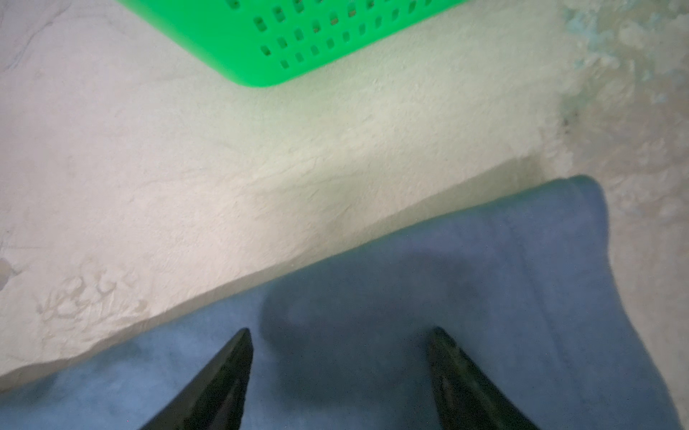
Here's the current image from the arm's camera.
Is the spot at pixel [354, 33] farther from the camera than the spot at pixel [116, 59]?
no
I want to know how far the spot at pixel [168, 363] is from the camera.
11.4 cm
How far is the spot at pixel [627, 79] from the spot at pixel [439, 330]?
12.6 cm
What depth does the camera see the spot at pixel [627, 79] at?
10.1 cm
Has the spot at pixel [204, 44] got more than 21 cm of space between it and the camera?
no
I'd like the distance from the camera to the spot at pixel [497, 160].
10.5 cm
In this photo, does the spot at pixel [439, 330] lie less than 22 cm from the point the shot was taken from?
yes
If I drew a straight line from the spot at pixel [168, 363] to the spot at pixel [497, 160], how long would it be?
17.4 cm
